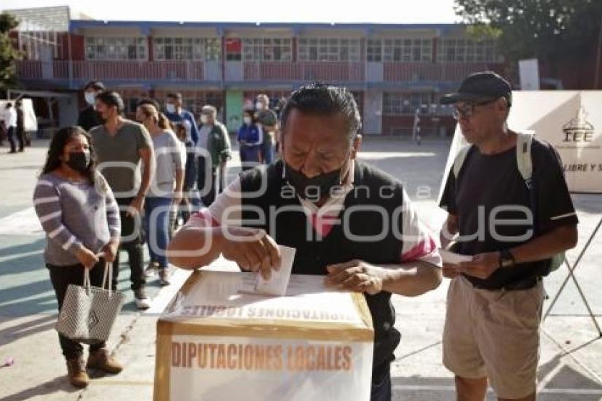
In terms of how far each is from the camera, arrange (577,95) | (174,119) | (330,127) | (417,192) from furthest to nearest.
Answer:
(417,192) → (174,119) → (577,95) → (330,127)

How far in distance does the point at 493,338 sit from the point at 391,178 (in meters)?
1.14

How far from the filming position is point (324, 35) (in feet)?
95.3

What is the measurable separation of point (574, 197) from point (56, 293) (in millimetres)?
8906

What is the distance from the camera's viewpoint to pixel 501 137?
2.33m

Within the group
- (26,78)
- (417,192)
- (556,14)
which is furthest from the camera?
(26,78)

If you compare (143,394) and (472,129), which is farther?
(143,394)

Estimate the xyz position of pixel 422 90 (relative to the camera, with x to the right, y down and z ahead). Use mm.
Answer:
(6405, -5832, 28932)

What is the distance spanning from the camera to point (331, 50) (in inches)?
1157

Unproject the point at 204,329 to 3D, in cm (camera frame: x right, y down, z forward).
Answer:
(-20, 26, 111)

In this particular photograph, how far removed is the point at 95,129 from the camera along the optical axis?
15.2 feet

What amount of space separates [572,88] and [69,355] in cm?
2540

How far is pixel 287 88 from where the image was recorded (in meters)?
28.3

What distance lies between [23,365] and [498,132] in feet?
10.7

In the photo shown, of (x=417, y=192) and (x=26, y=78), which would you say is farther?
(x=26, y=78)

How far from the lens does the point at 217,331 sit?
3.65ft

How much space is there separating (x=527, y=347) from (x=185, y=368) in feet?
5.66

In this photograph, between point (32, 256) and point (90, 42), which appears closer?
point (32, 256)

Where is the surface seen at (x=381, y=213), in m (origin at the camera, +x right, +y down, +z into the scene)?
(0.22, 0.04, 1.52)

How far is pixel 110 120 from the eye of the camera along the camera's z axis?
453 centimetres

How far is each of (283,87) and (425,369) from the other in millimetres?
25643

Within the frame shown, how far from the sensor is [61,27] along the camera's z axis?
29.5m

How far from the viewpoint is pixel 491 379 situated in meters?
2.36
